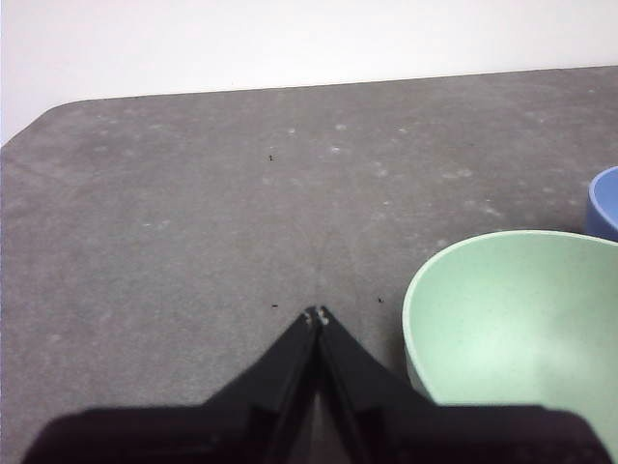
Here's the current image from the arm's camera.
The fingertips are 0.122 meters off the work surface.
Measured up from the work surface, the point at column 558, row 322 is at 0.031 meters.
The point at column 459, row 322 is 0.036 meters above the work surface.
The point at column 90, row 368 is 0.000 meters above the work surface.
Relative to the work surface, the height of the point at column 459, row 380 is 0.016 meters.
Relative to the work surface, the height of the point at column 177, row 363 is 0.000 meters.
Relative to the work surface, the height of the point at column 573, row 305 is 0.041 meters.
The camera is 0.218 meters above the work surface.
